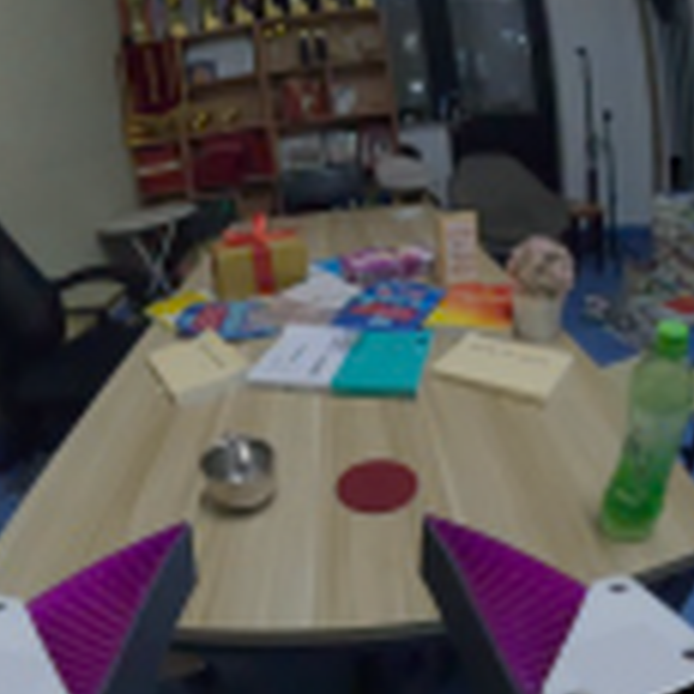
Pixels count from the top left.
Between the surface at <594, 522> and the flat red disc at <377, 485>, which is at greater depth?
Answer: flat red disc at <377, 485>
In this picture, how far from the camera is the long wooden table at <353, 546> in millimeters? Leave out the unit.
Answer: 486
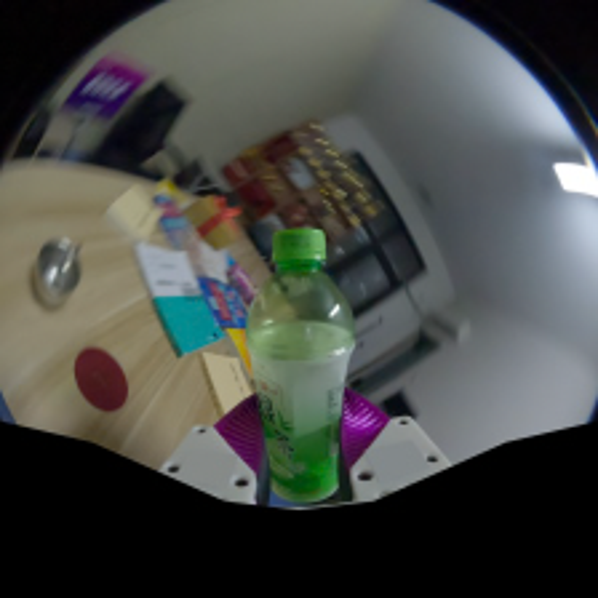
Between the surface at <369, 148> and the green cap at <303, 246>, which is at greater depth?
Answer: surface at <369, 148>
In this picture, how far from the camera is the surface at <377, 359> in millimeters? Leave out the unit.
Answer: 3756
